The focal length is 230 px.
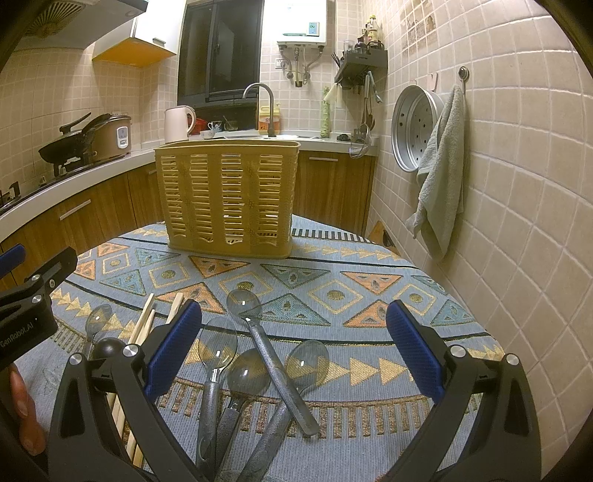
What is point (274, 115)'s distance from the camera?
55.52 inches

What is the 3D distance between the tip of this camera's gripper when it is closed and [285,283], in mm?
133

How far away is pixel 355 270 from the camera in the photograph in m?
0.290

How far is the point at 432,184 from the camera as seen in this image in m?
0.403

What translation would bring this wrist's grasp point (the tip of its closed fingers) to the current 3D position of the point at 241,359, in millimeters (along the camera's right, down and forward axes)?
(-46, 61, 38)

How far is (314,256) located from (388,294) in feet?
0.374

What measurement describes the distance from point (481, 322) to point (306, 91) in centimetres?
167.1

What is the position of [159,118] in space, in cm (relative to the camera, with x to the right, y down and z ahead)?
(-99.6, -89.6, 126.5)

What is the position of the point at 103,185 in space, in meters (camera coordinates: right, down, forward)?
(-0.666, -0.196, 0.563)

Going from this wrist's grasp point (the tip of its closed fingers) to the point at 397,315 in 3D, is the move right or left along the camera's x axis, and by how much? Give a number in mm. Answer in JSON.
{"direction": "right", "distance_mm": 46}

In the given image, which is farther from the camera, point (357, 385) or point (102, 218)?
point (102, 218)

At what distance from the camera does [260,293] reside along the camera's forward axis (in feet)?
0.794

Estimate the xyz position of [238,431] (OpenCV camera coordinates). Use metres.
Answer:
(-0.040, 0.130, 0.112)

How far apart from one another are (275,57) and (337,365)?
72.00 inches

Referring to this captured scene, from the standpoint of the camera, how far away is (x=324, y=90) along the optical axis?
1377 millimetres

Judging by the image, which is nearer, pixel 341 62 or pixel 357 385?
pixel 357 385

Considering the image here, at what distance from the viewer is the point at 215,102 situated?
146.5 cm

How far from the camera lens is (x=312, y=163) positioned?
109.3 cm

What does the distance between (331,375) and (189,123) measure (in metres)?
1.543

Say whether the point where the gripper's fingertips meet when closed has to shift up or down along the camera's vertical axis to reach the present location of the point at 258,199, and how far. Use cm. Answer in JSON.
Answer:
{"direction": "up", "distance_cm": 8.6}

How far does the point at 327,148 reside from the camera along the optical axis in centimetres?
104.8

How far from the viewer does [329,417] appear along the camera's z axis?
12.7cm

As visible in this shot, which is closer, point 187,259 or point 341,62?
point 187,259

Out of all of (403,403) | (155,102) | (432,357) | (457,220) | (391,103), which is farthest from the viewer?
(155,102)

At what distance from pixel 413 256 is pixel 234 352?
651 mm

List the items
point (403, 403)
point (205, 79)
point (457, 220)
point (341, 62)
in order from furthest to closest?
point (205, 79) → point (341, 62) → point (457, 220) → point (403, 403)

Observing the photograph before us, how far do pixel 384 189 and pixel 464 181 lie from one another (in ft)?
1.827
